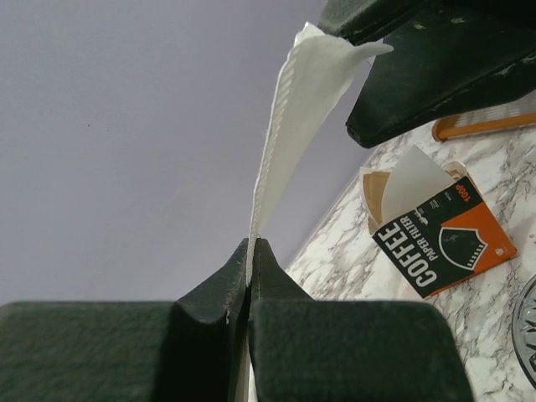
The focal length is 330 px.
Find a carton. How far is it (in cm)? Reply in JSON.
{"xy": [432, 224], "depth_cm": 40.8}
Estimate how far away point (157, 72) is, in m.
0.62
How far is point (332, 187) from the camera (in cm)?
84.6
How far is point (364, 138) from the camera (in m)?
0.11
